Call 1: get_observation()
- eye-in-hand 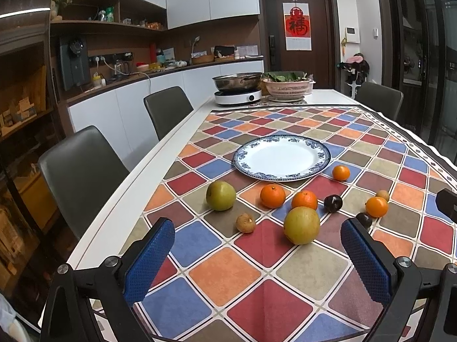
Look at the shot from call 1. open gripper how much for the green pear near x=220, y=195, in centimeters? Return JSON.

{"estimate_cm": 4.7}

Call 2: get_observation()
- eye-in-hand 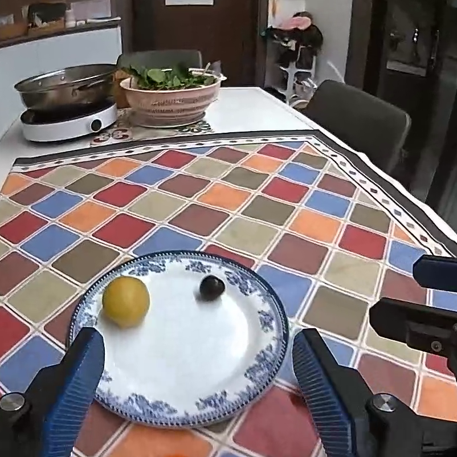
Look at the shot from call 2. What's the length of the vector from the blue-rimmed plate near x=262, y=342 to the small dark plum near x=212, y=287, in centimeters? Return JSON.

{"estimate_cm": 7.9}

